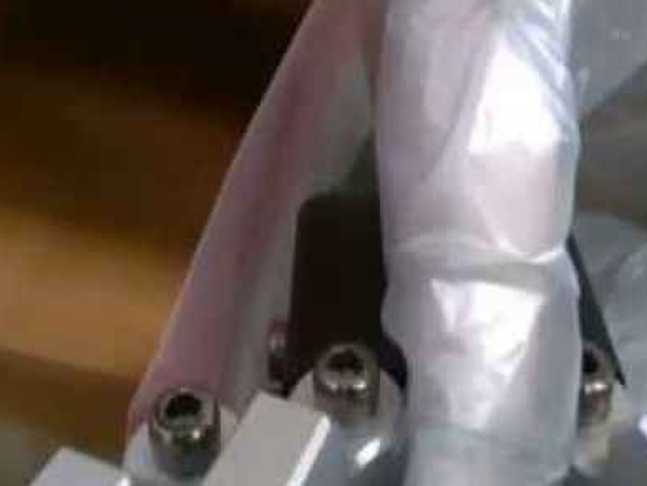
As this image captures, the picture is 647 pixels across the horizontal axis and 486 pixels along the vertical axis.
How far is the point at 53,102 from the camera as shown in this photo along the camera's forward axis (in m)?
0.52

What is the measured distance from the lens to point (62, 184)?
485 mm

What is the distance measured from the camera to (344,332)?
11.1 cm

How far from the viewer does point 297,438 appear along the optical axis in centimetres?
8.8

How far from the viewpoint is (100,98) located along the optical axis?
535 mm

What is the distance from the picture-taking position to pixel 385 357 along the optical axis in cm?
10.7

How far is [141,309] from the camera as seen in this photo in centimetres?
45.7

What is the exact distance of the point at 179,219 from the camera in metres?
0.50

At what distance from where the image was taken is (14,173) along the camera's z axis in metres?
0.48
